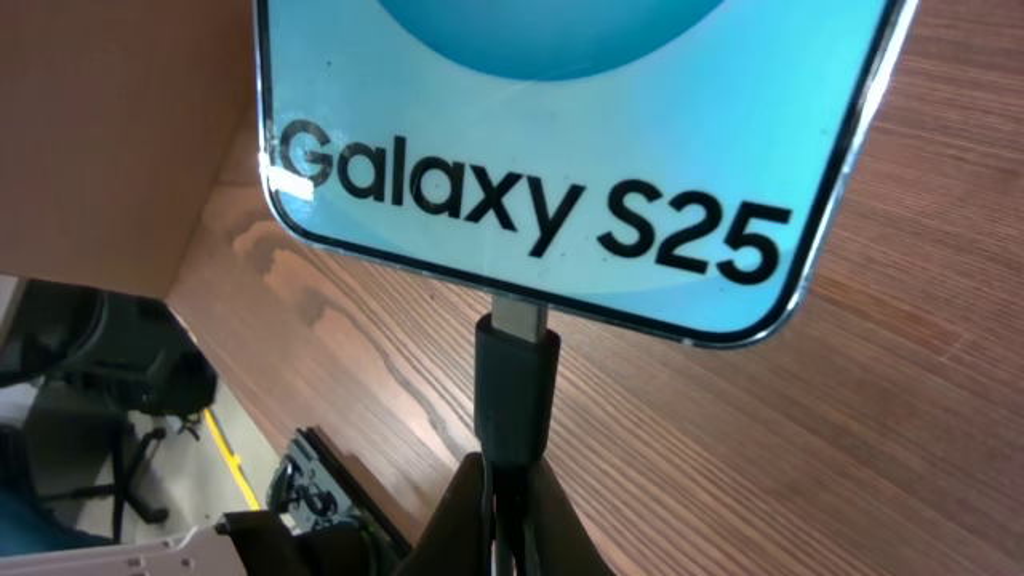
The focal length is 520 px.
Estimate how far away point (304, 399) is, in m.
0.576
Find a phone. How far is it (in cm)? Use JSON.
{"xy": [581, 154], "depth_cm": 5.6}
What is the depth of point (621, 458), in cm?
37.5
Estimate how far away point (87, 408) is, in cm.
250.8
